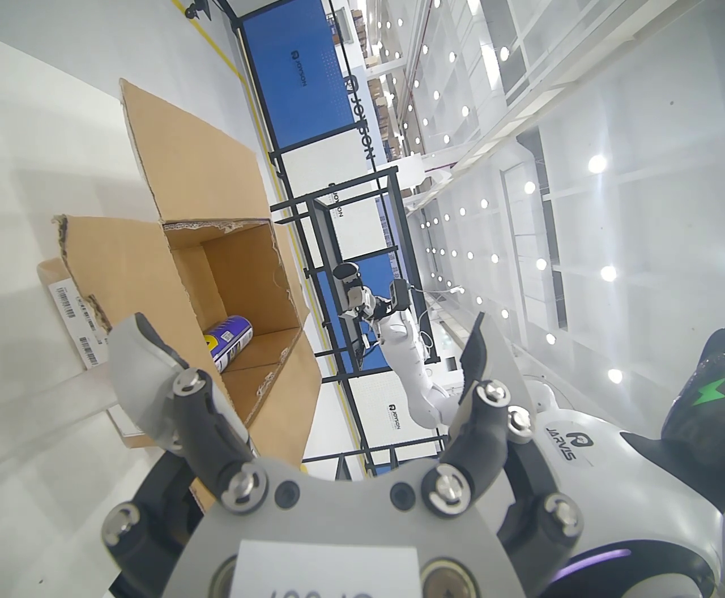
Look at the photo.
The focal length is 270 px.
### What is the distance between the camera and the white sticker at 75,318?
0.26 metres

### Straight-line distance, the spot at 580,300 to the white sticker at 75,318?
5.50 metres

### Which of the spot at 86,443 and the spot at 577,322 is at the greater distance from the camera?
the spot at 577,322

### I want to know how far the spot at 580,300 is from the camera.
4.09 metres

